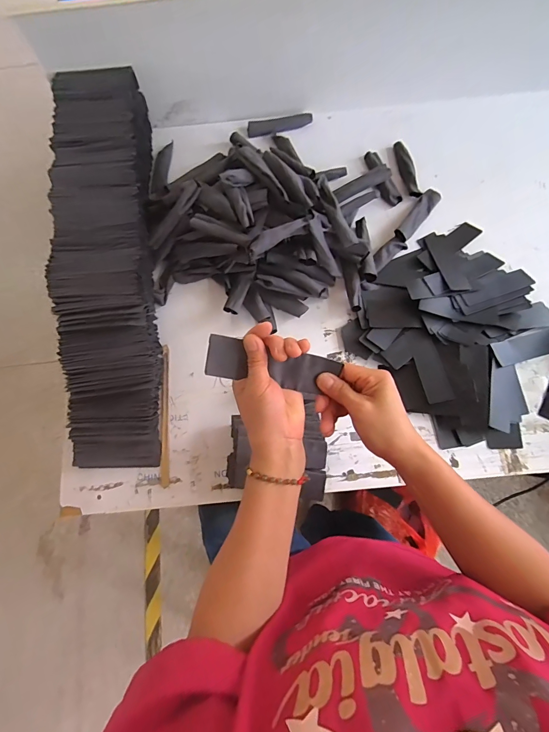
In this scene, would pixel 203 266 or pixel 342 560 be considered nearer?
pixel 342 560

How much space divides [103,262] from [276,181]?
0.339 meters

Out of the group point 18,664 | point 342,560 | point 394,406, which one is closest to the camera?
point 394,406

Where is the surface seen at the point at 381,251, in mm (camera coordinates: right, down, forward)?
(224, -241, 744)

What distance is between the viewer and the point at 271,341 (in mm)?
377

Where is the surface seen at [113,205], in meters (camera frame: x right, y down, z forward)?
(-0.298, -0.298, 0.656)

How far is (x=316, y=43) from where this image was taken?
0.782 m

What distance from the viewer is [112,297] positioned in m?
0.612

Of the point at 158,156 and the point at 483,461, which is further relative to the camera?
the point at 158,156

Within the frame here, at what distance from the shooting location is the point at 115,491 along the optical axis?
0.658 m

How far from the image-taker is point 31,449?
5.550ft

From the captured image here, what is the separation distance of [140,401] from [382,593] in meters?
0.484

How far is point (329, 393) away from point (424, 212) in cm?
57.9

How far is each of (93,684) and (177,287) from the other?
4.762ft

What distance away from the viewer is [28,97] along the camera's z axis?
1.805 meters

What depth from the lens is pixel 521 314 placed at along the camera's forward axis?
711mm

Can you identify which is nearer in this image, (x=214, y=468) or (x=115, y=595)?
(x=214, y=468)

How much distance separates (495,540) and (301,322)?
18.83 inches

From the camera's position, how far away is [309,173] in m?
0.756

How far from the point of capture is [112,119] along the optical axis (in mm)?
696

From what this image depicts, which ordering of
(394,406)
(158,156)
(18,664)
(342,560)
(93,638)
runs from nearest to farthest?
(394,406) → (342,560) → (158,156) → (93,638) → (18,664)

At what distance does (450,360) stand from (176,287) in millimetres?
570

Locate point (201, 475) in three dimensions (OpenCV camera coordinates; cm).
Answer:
(-13.6, 20.5, 66.3)
